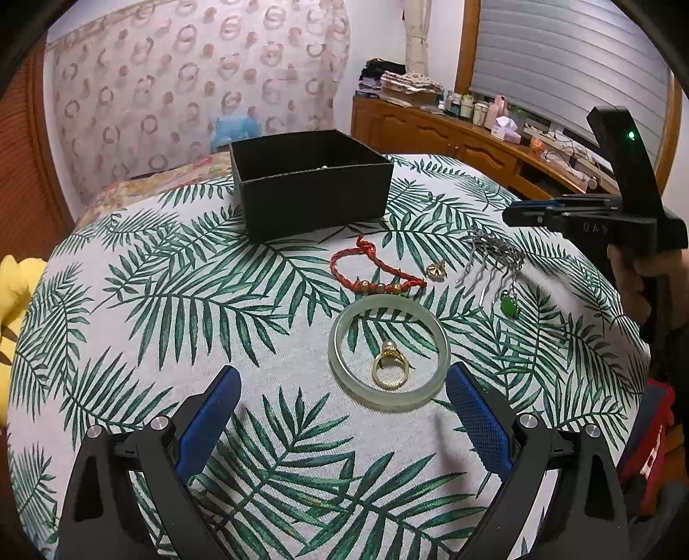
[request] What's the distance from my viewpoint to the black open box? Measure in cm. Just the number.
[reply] 18.3
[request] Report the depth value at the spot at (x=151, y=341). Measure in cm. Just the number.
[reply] 13.7
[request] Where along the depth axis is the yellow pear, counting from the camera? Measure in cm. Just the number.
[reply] No yellow pear visible.
